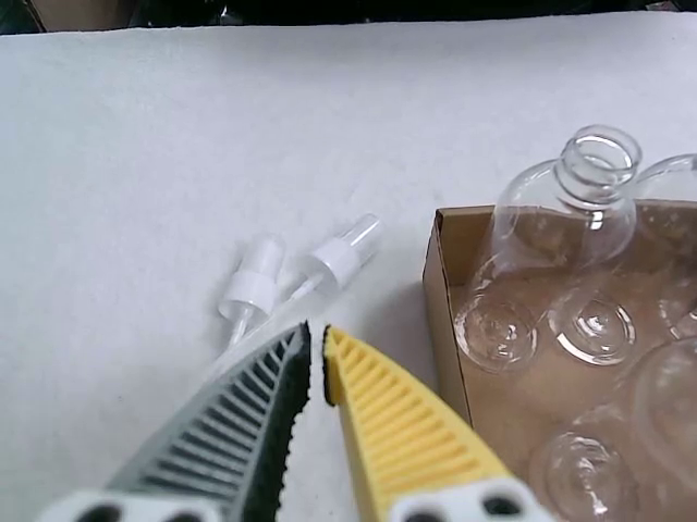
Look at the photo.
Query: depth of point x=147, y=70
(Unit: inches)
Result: Roughly 14.2in
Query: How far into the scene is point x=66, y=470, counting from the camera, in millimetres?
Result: Roughly 194mm
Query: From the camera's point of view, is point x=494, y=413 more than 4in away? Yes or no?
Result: Yes
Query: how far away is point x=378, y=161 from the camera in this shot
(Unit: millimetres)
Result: Roughly 307mm
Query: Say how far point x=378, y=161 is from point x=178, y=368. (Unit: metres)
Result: Roughly 0.169m
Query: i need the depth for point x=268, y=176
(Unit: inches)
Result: Roughly 11.7in
